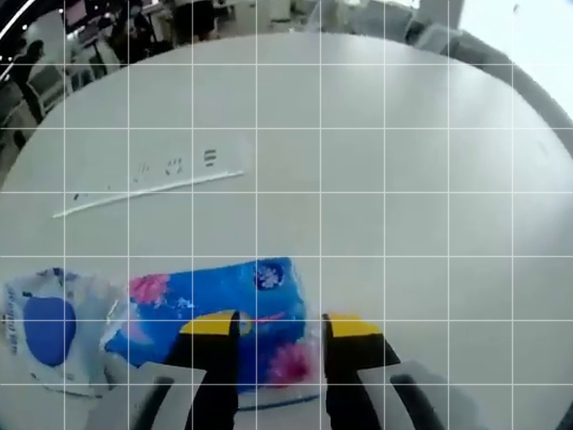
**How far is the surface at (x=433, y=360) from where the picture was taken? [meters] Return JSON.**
{"value_m": 0.121}

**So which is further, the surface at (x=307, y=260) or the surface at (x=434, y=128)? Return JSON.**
{"value": "surface at (x=434, y=128)"}

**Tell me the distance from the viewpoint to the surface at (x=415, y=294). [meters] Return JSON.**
{"value_m": 0.152}

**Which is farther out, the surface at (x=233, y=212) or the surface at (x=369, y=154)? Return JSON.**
{"value": "surface at (x=369, y=154)"}

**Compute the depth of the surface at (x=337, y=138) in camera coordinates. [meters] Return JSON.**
{"value_m": 0.245}

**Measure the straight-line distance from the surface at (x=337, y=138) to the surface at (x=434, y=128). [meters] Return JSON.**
{"value_m": 0.171}

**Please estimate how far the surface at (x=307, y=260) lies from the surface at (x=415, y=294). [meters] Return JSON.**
{"value_m": 0.092}

